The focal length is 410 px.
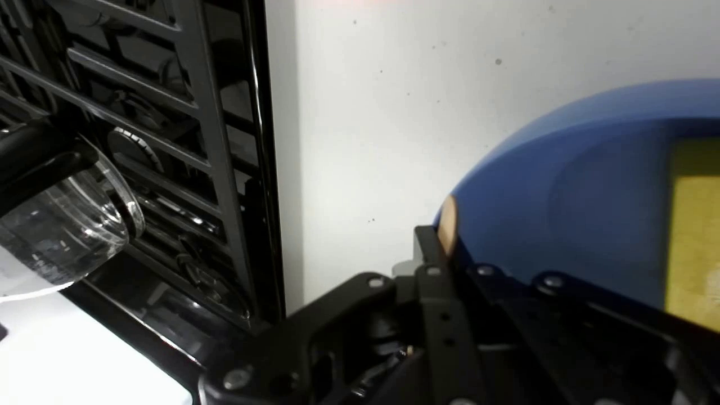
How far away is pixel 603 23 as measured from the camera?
16.3 cm

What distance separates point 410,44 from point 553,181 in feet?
0.32

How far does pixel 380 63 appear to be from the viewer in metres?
0.23

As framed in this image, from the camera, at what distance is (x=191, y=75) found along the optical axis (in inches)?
10.22

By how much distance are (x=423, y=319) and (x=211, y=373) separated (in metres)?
0.05

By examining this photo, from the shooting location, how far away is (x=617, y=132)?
0.17 m

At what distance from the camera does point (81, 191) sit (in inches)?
14.65

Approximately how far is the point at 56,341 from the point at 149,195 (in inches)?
9.27

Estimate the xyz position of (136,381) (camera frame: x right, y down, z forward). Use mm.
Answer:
(-253, 197, 461)

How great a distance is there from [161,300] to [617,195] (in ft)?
1.80

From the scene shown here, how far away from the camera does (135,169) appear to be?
1.254ft

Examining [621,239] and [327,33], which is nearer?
[621,239]

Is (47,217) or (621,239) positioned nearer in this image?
(621,239)

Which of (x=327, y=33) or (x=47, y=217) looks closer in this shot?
(x=327, y=33)

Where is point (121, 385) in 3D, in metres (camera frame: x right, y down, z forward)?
(-0.268, 0.201, 0.459)

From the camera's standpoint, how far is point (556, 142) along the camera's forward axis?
0.611 ft

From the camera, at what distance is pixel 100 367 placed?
0.47 metres

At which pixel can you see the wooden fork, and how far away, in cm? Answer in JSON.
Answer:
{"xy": [449, 222], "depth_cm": 16.0}
